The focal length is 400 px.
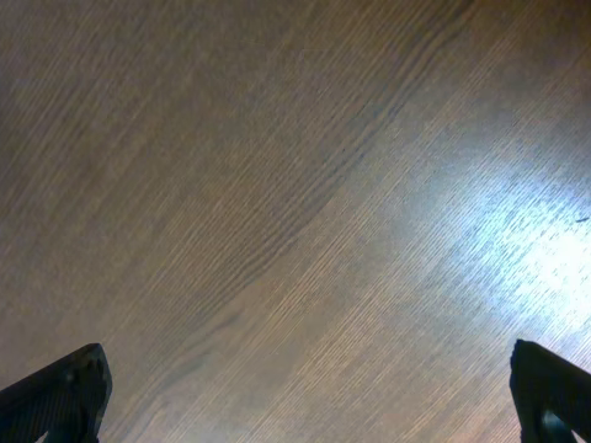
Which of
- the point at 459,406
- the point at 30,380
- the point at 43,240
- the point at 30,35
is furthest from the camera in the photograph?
the point at 459,406

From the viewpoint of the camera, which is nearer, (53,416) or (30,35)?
(53,416)

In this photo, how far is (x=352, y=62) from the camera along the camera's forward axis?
276mm

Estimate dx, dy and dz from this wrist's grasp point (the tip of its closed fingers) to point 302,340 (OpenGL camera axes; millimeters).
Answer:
(4, -60, -224)

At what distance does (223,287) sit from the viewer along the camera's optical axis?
0.309 metres

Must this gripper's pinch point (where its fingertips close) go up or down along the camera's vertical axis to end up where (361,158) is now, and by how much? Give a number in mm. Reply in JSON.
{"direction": "up", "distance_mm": 81}

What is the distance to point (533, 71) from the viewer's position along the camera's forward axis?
28.0cm

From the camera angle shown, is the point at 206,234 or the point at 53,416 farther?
the point at 206,234

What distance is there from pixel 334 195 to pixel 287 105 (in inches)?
2.86

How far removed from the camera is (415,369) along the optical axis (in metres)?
0.326

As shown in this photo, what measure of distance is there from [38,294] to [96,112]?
0.147 metres

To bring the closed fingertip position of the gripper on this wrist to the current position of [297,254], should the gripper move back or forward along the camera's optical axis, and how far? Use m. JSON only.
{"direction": "forward", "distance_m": 0.209}

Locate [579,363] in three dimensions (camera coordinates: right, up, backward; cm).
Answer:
(23.8, -11.9, -32.9)

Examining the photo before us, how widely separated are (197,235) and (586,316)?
0.318 m

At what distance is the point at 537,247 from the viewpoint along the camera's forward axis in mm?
307

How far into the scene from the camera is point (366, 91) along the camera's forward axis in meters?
0.281

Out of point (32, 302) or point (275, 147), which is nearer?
point (275, 147)

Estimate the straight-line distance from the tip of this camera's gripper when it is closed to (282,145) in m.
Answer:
0.212

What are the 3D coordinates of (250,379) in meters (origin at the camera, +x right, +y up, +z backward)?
(-0.037, -0.129, -0.325)

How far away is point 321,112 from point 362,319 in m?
0.162

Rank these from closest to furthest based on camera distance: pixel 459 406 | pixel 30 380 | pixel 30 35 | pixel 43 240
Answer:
pixel 30 380 < pixel 30 35 < pixel 43 240 < pixel 459 406

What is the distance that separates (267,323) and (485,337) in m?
0.177

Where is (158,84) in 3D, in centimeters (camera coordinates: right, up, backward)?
(-9.5, 9.5, -27.7)

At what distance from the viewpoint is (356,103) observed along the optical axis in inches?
11.11

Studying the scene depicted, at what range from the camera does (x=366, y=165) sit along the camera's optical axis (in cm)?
29.1

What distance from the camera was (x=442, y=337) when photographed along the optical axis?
12.63 inches

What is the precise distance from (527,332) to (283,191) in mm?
230
